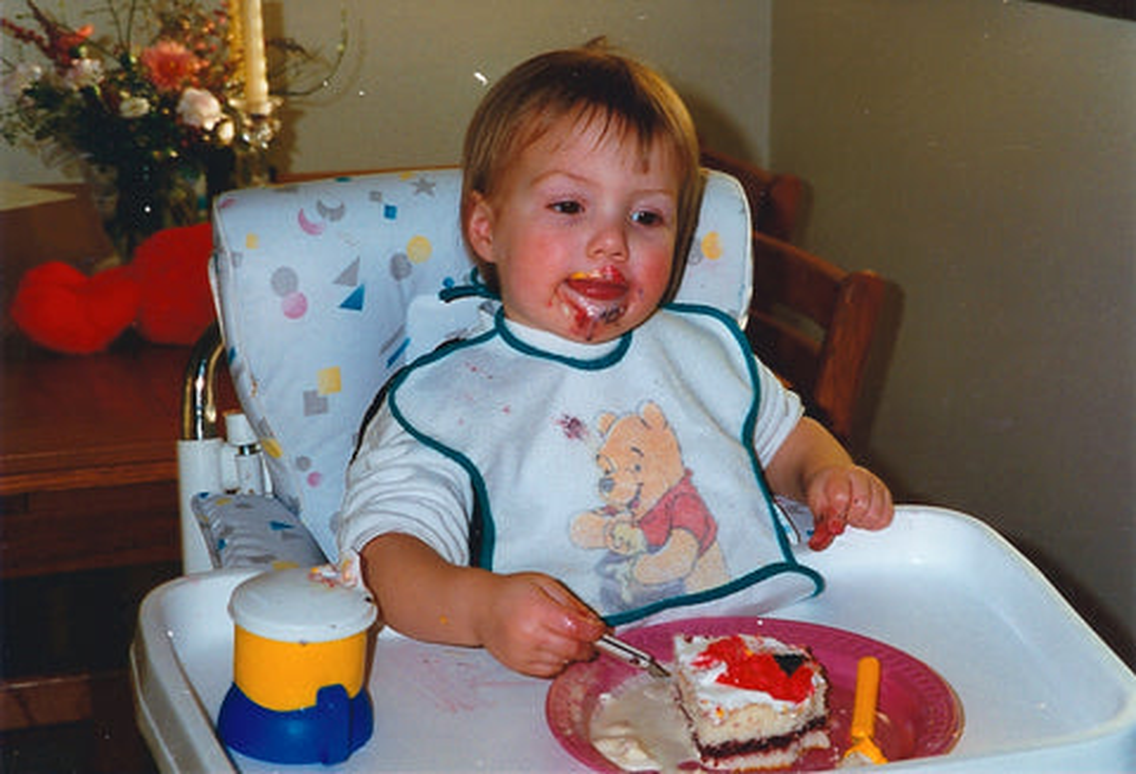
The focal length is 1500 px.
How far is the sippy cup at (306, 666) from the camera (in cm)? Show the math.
Endpoints: (296, 567), (296, 765)
True size ≈ 12.0 cm
Size in the image = 765 - 567 = 198 px
Distance = focal length * true size / size in the image = 1500 * 12.0 / 198 = 90.9 cm
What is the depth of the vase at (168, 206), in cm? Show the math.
Endpoints: (98, 215), (237, 164)
True size ≈ 21.8 cm
Size in the image = sqrt((237 - 98)^2 + (215 - 164)^2) = 148 px
Distance = focal length * true size / size in the image = 1500 * 21.8 / 148 = 220.9 cm
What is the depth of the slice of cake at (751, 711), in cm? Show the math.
Endpoints: (679, 702), (828, 702)
True size ≈ 9.5 cm
Size in the image = 828 - 679 = 149 px
Distance = focal length * true size / size in the image = 1500 * 9.5 / 149 = 95.6 cm
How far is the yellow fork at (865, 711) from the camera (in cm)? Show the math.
Endpoints: (865, 656), (865, 763)
True size ≈ 6.9 cm
Size in the image = 763 - 656 = 107 px
Distance = focal length * true size / size in the image = 1500 * 6.9 / 107 = 96.7 cm
